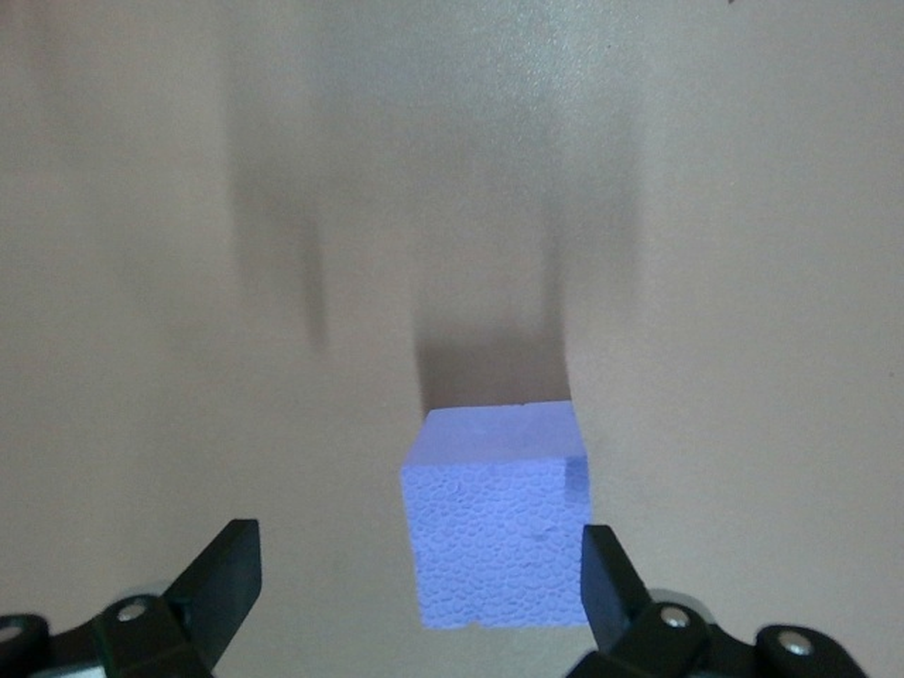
* **end effector move to the cube (L/R, U/D, F/B):** 0.9 inches to the right, 0.3 inches up, 0.3 inches forward
